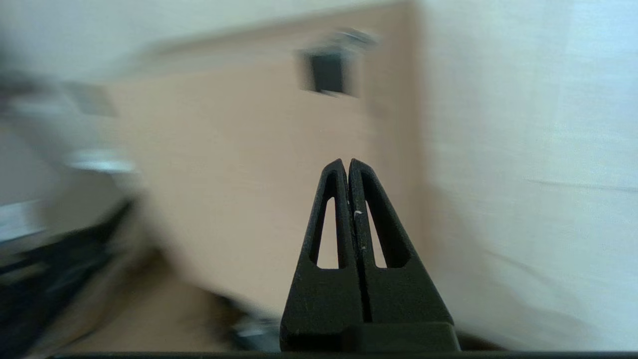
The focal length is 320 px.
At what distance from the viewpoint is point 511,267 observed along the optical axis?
403 millimetres

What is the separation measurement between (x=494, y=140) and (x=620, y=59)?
105 mm

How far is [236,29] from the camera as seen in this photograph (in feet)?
1.120

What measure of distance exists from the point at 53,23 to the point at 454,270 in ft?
2.383

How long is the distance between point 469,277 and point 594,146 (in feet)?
0.819

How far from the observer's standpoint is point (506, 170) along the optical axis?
321 mm

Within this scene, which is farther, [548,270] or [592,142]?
[548,270]

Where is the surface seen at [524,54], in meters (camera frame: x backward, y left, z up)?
(-0.249, -0.161, 0.101)

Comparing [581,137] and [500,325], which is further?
[500,325]

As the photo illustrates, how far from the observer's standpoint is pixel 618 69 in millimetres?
228

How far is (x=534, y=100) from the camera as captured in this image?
0.267m

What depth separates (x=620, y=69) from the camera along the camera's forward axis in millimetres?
228

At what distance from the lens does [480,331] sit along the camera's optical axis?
1.732ft

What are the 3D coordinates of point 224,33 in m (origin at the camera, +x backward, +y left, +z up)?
(-0.352, 0.106, 0.165)

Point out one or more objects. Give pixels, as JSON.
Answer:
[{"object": "lid", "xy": [328, 72]}]

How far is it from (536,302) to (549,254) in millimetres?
102

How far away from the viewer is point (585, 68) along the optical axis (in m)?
0.236
